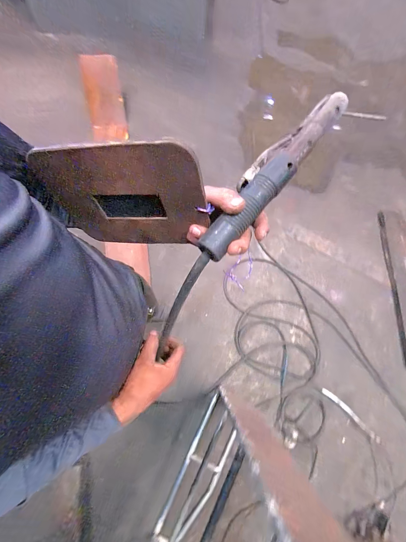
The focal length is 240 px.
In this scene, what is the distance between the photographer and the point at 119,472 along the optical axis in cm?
124.8

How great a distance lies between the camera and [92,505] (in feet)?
3.781

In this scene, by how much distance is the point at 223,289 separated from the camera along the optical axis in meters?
1.476

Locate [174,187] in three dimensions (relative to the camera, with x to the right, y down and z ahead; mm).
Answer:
(-34, -100, 287)

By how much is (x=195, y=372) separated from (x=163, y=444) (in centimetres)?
40.2

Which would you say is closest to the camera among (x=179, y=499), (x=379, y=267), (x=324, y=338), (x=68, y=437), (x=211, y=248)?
(x=211, y=248)

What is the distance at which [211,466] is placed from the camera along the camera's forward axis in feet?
4.142

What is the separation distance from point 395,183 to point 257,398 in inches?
66.38

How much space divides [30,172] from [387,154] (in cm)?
199.4

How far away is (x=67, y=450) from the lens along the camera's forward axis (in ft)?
1.109

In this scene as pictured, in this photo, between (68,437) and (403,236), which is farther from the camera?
(403,236)

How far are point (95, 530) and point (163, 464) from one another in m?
0.369

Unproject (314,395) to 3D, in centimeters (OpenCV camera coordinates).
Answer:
(62.6, 69.9, 135.2)

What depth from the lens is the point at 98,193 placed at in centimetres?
31.6

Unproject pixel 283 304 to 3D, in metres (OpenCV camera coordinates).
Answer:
(0.496, 0.209, 1.483)

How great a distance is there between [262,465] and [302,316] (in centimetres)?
83.2

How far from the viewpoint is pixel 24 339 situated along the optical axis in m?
0.371

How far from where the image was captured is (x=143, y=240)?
38.7 centimetres

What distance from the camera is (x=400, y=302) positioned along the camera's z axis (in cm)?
156.0

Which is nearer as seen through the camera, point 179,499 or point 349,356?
point 179,499

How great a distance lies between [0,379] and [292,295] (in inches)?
56.43

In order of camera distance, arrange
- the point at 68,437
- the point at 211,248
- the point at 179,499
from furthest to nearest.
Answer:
the point at 179,499
the point at 68,437
the point at 211,248

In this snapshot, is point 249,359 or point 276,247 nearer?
point 249,359
